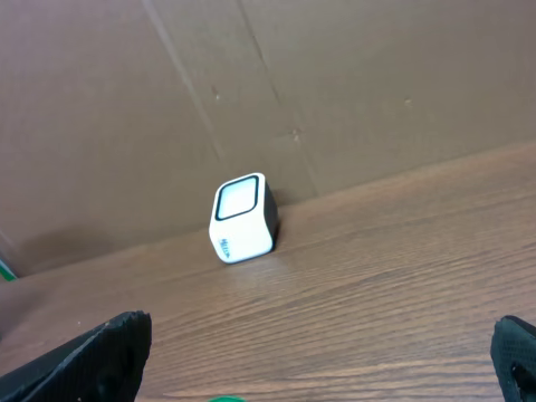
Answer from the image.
Is the boxy white scanner at (x=246, y=217) still farther away than 81 cm along the line the tool tip is pointing?
no
Exercise: find the lateral displacement from the fingertips to the boxy white scanner at (x=246, y=217).
left 11.1 cm
